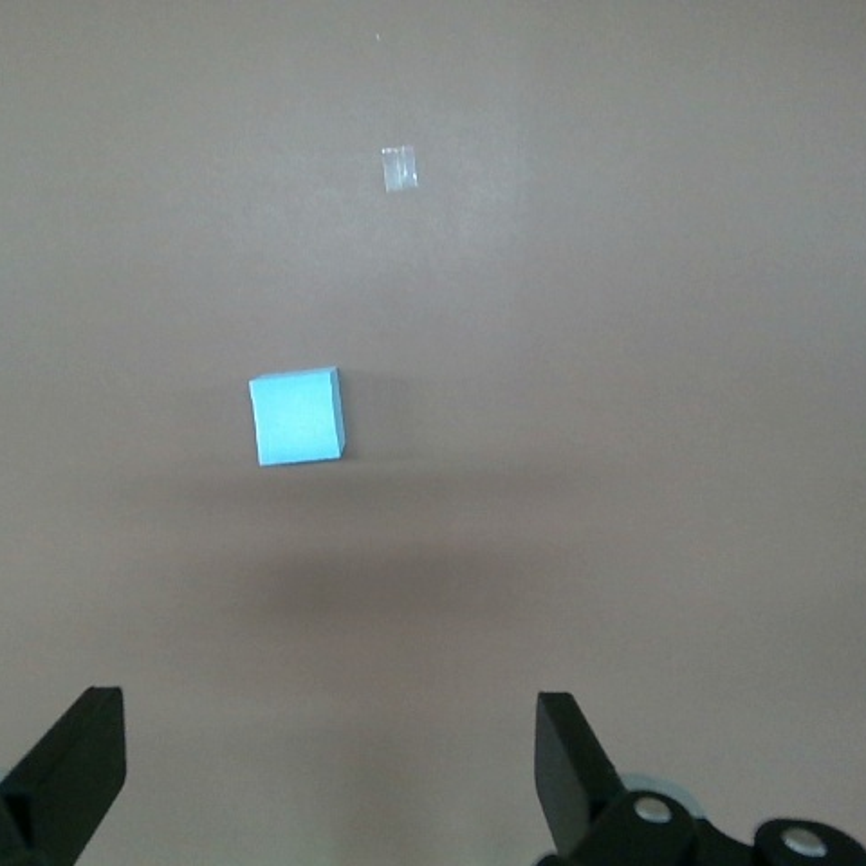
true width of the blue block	2.5 inches.
